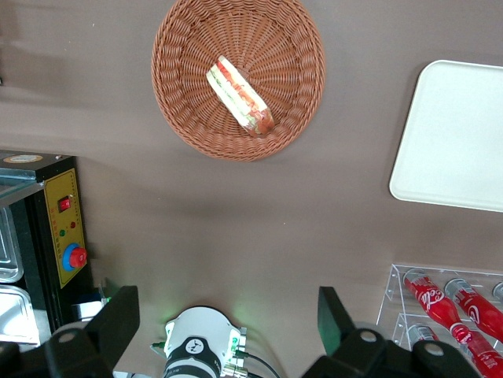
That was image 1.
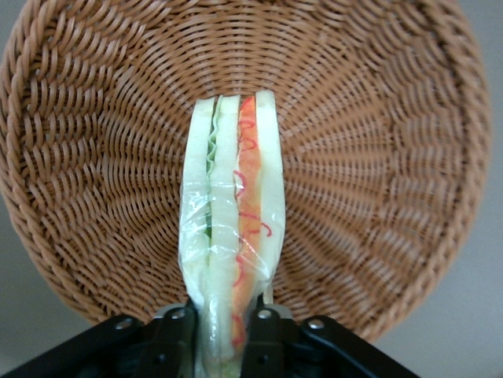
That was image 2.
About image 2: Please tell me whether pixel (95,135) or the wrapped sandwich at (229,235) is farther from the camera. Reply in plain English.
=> Between pixel (95,135) and the wrapped sandwich at (229,235), the greater distance from the camera belongs to pixel (95,135).
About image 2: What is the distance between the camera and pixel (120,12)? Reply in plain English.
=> The depth of pixel (120,12) is 18.2 cm.
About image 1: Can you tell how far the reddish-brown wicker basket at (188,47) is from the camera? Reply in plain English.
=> The reddish-brown wicker basket at (188,47) has a depth from the camera of 53.7 cm.
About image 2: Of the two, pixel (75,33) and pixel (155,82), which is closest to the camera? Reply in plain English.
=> From the camera's viewpoint, the closer of pixel (75,33) and pixel (155,82) is pixel (75,33).
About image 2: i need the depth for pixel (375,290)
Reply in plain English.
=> The estimated depth of pixel (375,290) from the camera is 21.6 cm.
